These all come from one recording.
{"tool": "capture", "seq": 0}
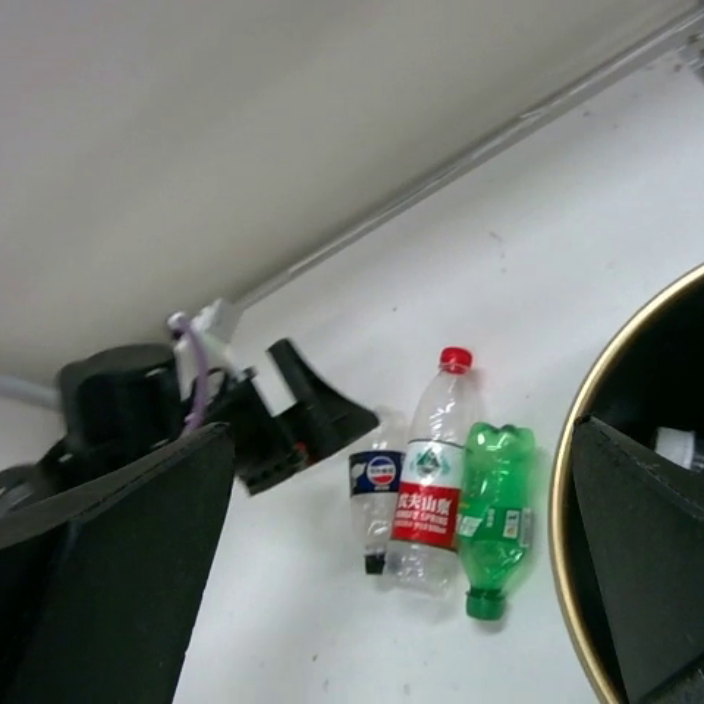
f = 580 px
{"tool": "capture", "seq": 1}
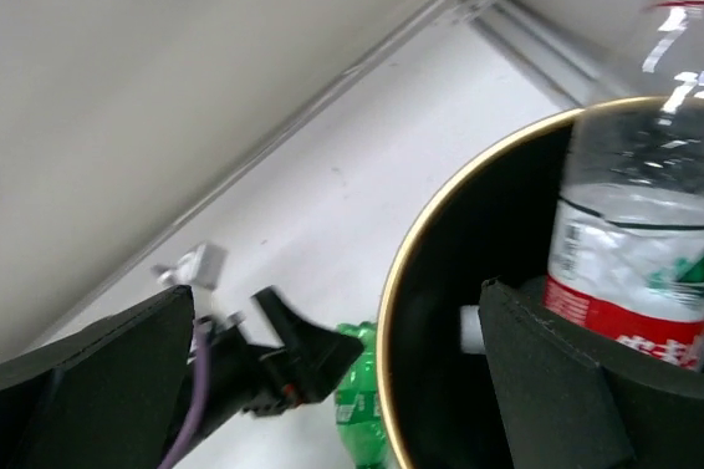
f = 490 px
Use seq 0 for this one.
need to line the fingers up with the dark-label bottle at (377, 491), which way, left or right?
left

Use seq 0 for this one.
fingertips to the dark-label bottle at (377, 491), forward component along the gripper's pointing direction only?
16.8 centimeters

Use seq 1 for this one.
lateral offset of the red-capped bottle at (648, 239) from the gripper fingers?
right by 10.8 centimeters

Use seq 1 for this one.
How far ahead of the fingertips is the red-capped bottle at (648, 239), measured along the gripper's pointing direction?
2.4 centimeters

